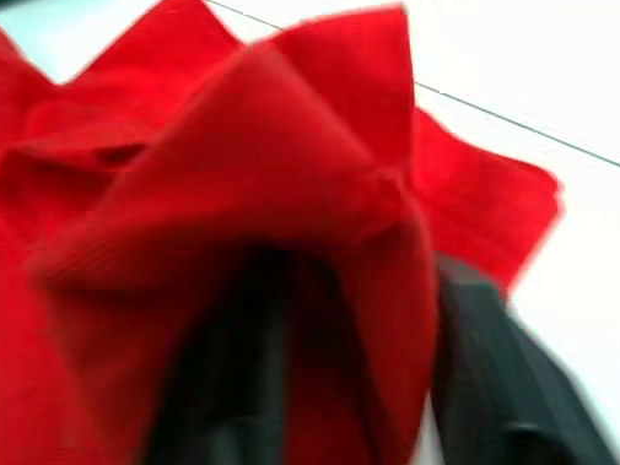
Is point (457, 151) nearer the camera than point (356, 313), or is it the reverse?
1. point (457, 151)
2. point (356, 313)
2. point (356, 313)
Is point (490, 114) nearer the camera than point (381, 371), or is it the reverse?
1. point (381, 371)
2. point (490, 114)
1. point (381, 371)
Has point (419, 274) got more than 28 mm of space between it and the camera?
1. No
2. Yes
2. Yes
